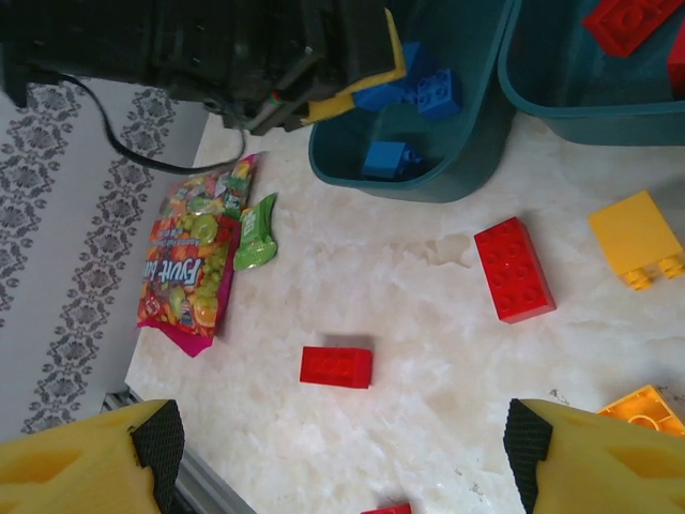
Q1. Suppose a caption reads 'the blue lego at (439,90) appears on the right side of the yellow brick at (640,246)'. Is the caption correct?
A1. no

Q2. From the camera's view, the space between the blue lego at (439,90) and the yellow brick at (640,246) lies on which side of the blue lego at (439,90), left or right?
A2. right

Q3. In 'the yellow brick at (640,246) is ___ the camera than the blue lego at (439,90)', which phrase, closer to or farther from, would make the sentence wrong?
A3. farther from

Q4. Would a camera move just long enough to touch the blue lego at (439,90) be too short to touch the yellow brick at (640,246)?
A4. no

